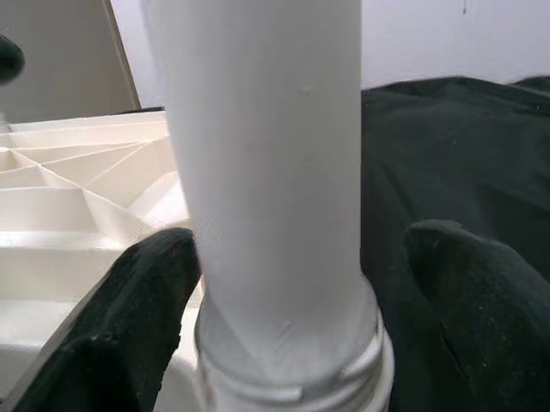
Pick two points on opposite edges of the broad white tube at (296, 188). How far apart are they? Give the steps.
Physical size ≈ 3.5 cm
Endpoints: (185, 195), (359, 185)
Size in pixels = sqrt((359 - 185)^2 + (195 - 185)^2) = 174 px
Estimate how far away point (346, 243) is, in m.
0.070
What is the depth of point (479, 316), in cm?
6.9
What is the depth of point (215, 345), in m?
0.081
